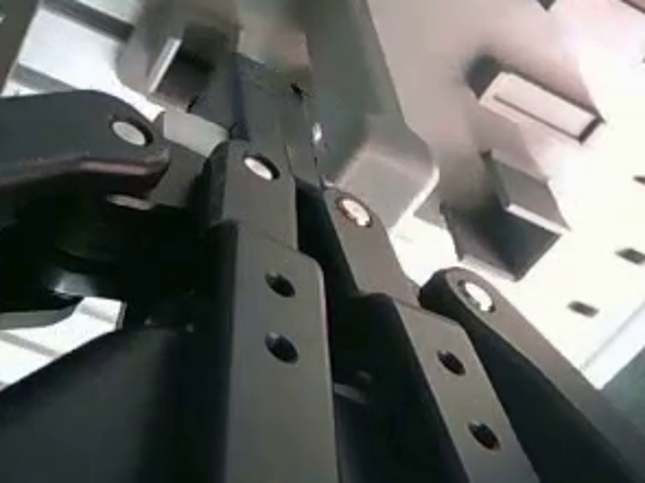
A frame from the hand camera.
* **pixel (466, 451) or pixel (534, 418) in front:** Pixel (466, 451)
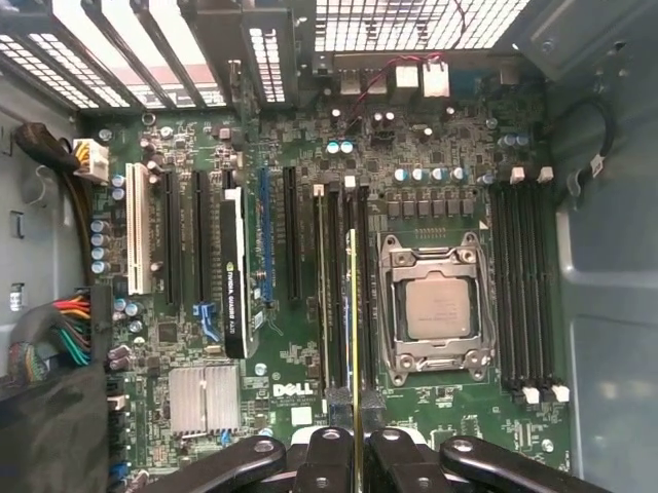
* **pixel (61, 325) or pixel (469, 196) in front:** Pixel (61, 325)
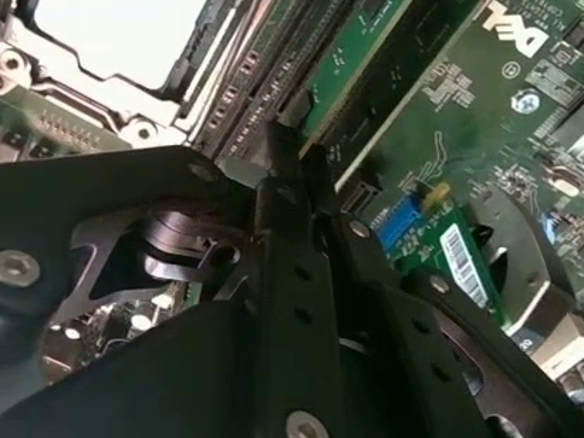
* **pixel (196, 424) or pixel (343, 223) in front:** Pixel (196, 424)
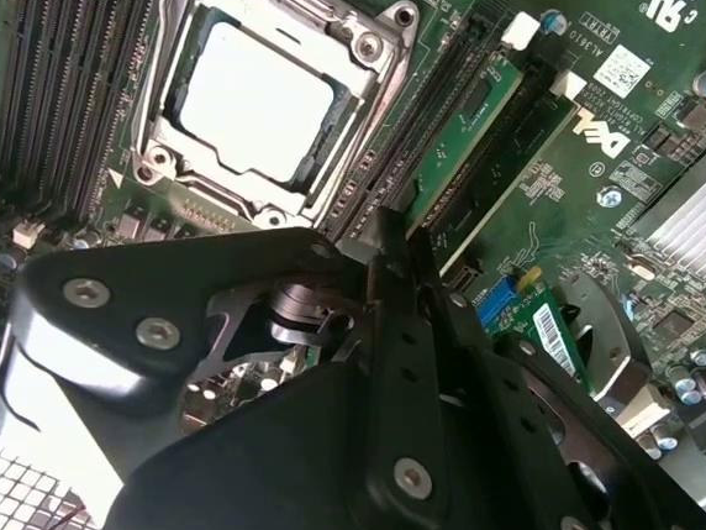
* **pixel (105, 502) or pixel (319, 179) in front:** Pixel (105, 502)
